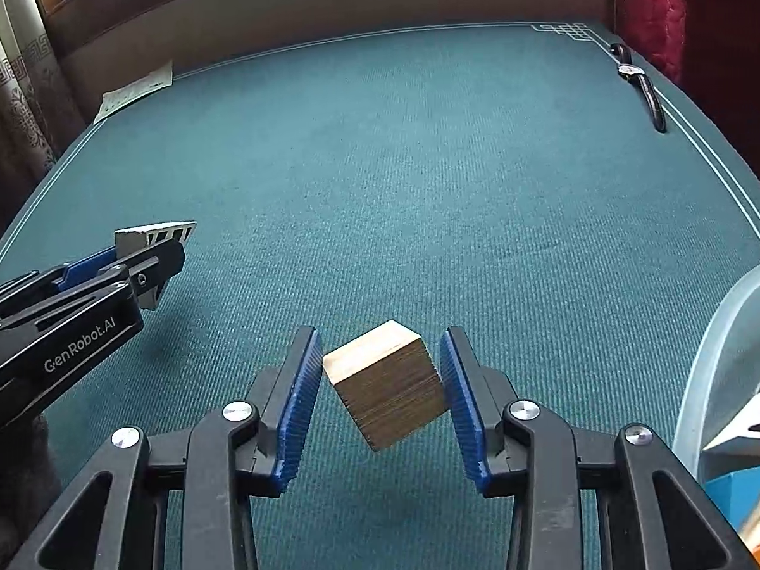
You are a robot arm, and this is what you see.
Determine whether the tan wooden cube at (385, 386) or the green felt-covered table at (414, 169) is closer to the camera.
tan wooden cube
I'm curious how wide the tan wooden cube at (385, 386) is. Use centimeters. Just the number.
2.8
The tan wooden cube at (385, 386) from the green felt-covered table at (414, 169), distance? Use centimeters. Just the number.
17.5
